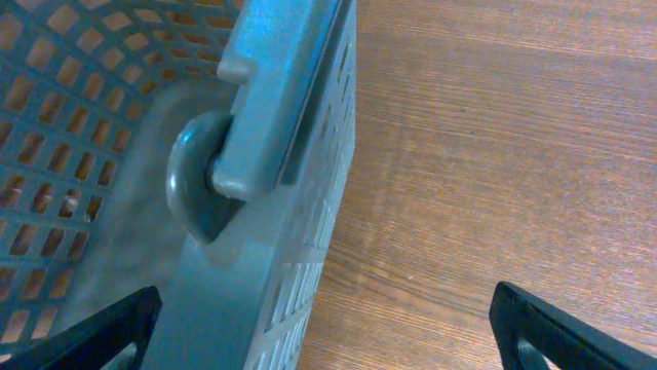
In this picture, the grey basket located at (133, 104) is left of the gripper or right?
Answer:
Left.
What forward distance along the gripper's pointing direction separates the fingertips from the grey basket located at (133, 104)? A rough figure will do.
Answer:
~28 centimetres.
